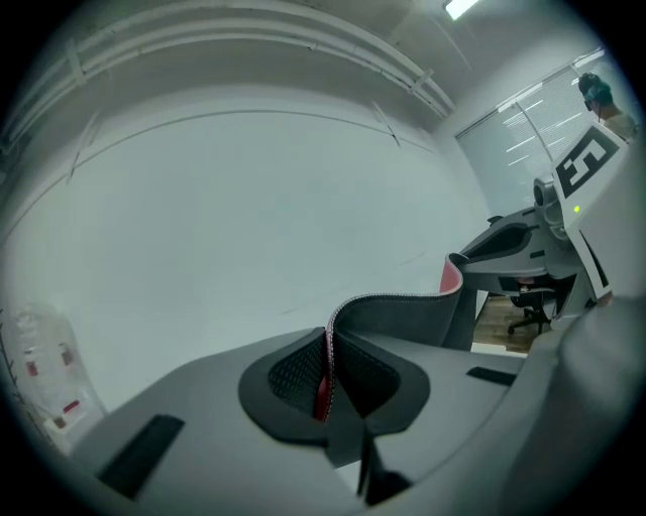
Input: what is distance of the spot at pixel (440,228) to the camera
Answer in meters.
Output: 1.05
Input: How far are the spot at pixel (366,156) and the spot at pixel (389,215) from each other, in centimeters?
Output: 42
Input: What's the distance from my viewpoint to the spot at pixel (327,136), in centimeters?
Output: 77
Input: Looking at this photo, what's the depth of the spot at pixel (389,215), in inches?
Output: 33
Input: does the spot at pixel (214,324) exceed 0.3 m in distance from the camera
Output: yep
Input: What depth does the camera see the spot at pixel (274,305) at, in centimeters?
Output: 52
